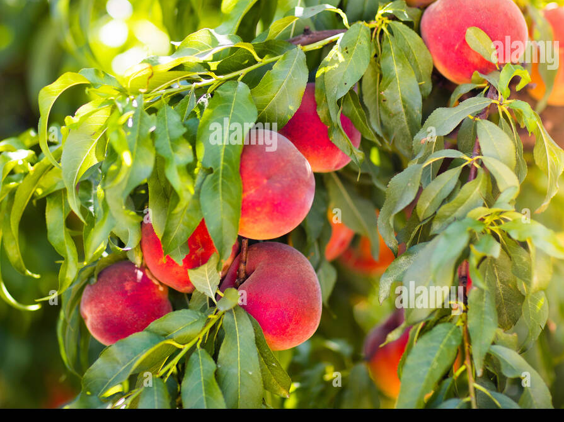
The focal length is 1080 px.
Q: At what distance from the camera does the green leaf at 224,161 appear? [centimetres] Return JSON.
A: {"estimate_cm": 68.6}
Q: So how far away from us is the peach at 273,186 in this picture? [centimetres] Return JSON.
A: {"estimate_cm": 72.6}
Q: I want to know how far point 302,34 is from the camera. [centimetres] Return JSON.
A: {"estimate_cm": 81.0}
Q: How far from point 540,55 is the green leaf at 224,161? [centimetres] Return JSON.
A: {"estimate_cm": 30.2}
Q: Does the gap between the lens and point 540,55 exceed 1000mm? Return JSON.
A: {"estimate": false}
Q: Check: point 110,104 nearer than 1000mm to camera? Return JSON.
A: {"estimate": true}
